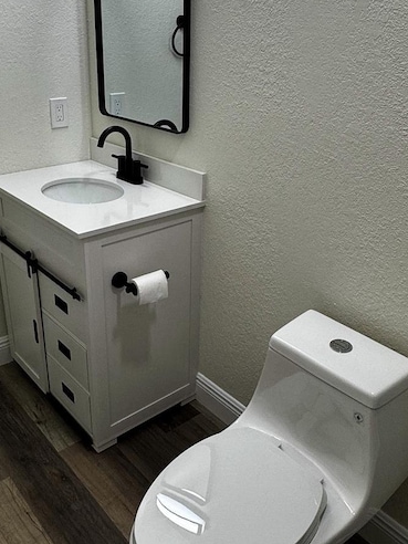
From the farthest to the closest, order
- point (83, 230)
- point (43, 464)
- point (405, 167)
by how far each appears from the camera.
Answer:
point (43, 464), point (83, 230), point (405, 167)

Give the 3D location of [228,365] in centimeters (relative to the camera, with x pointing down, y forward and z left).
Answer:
(34, 194, -9)

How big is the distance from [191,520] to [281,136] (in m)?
1.00

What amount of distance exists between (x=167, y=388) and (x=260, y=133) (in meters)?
1.03

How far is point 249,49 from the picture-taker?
146cm

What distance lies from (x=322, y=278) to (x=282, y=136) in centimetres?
42

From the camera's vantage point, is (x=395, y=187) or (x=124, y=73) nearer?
(x=395, y=187)

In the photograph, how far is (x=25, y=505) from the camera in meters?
1.66

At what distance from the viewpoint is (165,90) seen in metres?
1.77

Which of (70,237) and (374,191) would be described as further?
(70,237)

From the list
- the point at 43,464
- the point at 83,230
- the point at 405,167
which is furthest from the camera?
the point at 43,464

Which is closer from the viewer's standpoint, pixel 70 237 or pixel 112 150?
pixel 70 237

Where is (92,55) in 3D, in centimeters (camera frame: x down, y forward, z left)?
(-89, 204, 46)

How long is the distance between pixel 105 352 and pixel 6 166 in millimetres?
875

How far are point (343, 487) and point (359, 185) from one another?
2.43 feet

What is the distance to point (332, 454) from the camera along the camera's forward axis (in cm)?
132

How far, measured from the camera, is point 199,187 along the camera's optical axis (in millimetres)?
1767

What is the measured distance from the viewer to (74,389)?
1855 mm

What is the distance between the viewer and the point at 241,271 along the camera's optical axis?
1.75 meters

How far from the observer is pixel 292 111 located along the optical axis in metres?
1.41

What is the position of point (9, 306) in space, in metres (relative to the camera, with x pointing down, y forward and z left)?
(0.14, 2.15, 0.82)

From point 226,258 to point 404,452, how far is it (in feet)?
2.60

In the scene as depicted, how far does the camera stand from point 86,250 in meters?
1.52
